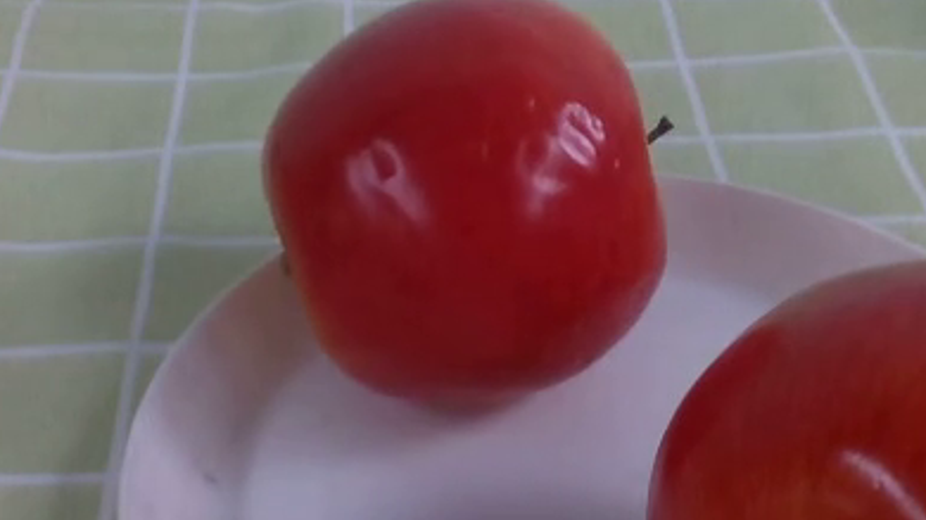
Would the apple at (461, 193) make it through a 10 cm-wide passage? Yes or no?
Answer: Yes
How far is the apple at (461, 193) from me, looking through this camera? Give it in centimeters. Just the number.
Answer: 24.6
